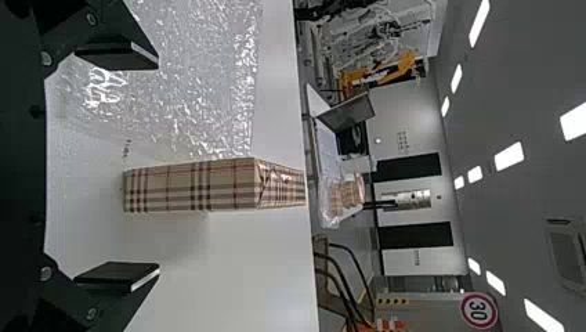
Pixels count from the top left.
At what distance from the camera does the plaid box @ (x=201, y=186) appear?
0.19 m
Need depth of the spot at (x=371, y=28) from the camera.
4.34 m
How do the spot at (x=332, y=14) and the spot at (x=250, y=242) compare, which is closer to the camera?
The spot at (x=250, y=242)
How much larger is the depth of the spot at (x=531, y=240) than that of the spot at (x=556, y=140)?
0.67 m
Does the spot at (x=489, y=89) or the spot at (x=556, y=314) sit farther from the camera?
The spot at (x=489, y=89)
